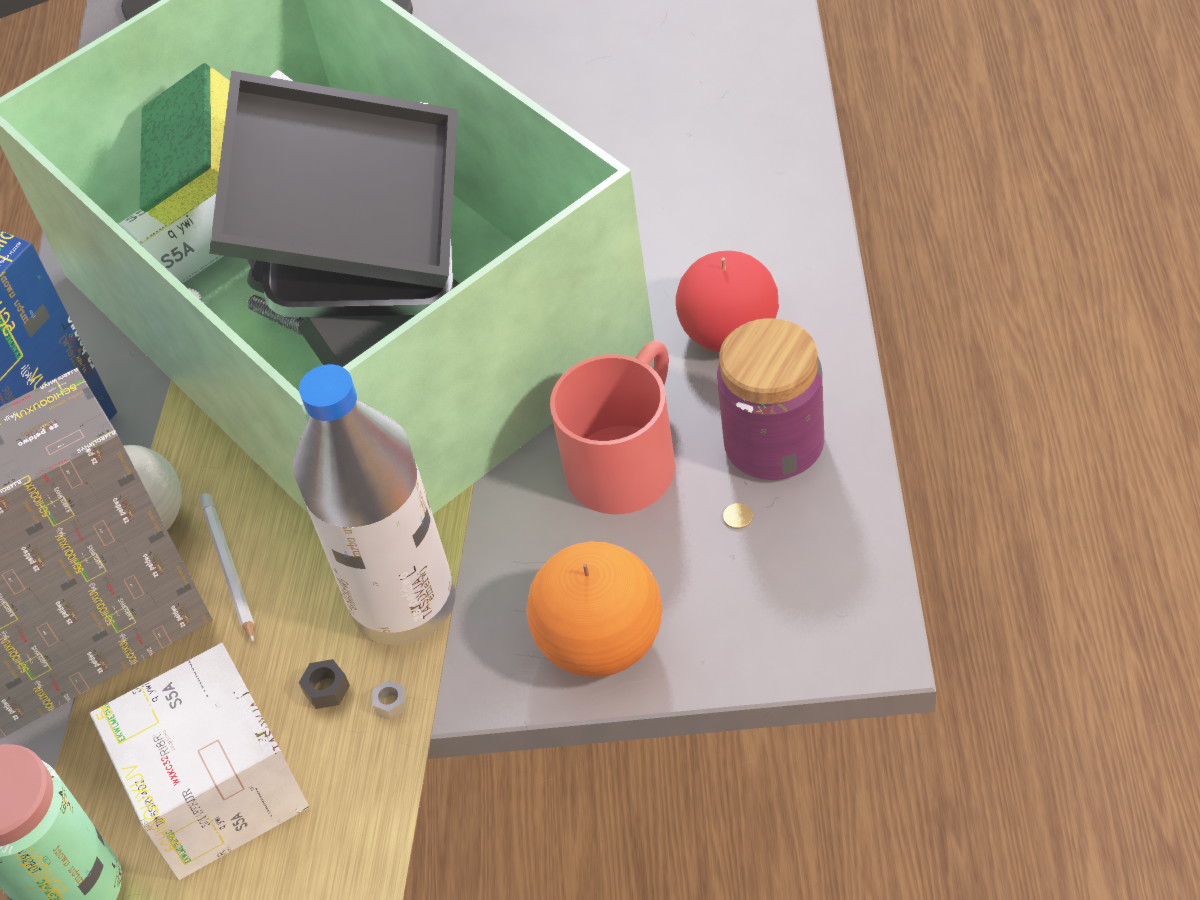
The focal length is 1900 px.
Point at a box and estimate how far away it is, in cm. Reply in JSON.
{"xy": [198, 761], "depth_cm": 108.3}
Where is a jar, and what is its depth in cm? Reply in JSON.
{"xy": [771, 399], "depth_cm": 118.0}
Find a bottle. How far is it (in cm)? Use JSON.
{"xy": [371, 512], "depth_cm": 109.2}
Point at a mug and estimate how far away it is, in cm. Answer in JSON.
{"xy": [614, 413], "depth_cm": 127.6}
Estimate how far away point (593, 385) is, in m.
1.249
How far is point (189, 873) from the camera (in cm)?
112.0
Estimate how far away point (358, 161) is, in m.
1.247
